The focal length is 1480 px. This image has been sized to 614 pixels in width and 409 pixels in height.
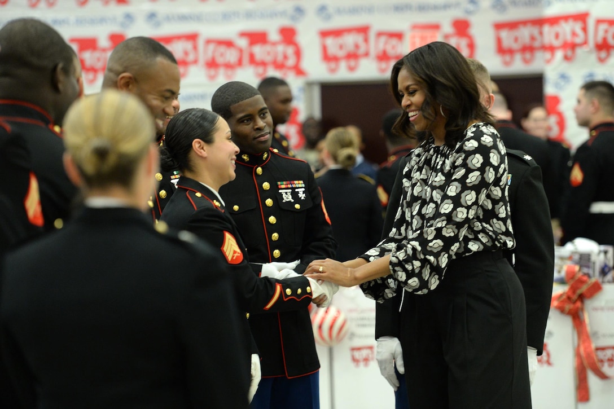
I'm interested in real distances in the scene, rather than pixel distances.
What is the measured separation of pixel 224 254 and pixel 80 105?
1899 mm

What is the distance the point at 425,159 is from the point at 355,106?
1243 cm

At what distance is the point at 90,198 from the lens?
271 centimetres

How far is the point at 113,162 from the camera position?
263cm

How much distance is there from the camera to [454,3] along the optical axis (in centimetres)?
1608

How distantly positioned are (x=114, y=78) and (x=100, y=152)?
2.90m

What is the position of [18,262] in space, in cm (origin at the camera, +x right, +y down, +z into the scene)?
(-53, 11, 272)

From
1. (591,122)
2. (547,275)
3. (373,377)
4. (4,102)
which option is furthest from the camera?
(591,122)

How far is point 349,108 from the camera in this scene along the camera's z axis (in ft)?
57.4

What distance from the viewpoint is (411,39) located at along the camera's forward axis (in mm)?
13906

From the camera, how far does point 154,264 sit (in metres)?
2.67

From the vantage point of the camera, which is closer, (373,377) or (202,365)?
(202,365)

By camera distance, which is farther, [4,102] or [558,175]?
[558,175]

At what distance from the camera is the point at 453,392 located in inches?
187

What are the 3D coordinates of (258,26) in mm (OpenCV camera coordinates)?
(-532, -1959, 16312)

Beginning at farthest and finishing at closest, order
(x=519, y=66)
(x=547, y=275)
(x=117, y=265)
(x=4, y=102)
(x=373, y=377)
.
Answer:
(x=519, y=66) → (x=373, y=377) → (x=547, y=275) → (x=4, y=102) → (x=117, y=265)

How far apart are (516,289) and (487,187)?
1.33 ft

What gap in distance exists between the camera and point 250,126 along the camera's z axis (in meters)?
5.74

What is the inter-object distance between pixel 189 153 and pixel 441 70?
0.87m

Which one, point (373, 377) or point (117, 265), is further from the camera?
point (373, 377)

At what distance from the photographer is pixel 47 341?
2.64 m

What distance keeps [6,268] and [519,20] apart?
1365 cm

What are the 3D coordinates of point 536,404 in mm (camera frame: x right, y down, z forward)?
(1360, 1184, 8773)
